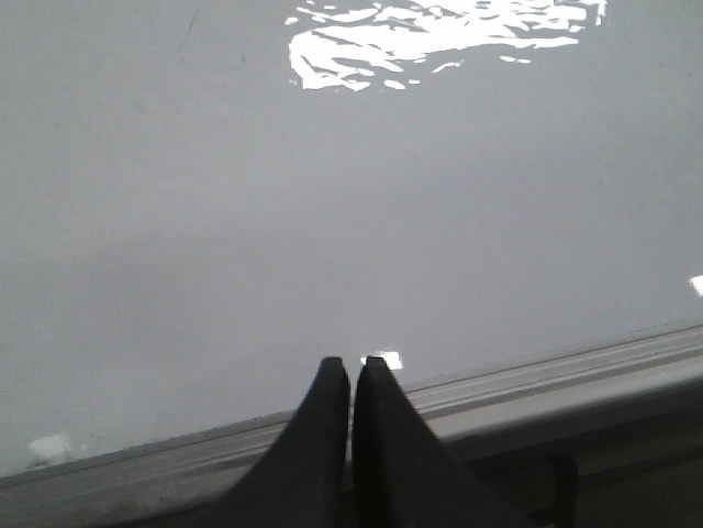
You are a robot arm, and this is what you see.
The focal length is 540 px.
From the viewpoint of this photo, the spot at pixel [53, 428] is 0.157 m away.
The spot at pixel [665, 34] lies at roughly 0.185 m from the camera.
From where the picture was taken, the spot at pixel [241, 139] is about 0.172 m away.
